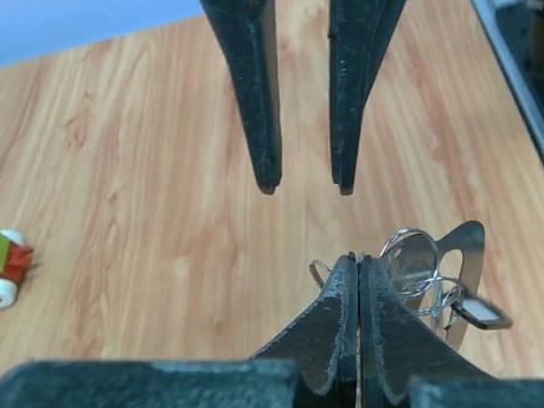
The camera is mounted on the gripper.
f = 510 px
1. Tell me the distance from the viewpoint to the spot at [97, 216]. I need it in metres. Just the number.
0.494
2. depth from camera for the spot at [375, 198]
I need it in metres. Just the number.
0.402
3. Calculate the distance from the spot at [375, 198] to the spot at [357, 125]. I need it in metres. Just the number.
0.274
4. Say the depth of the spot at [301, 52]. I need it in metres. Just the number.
0.539
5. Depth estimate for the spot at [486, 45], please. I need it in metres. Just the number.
0.459
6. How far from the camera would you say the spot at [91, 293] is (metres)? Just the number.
0.444
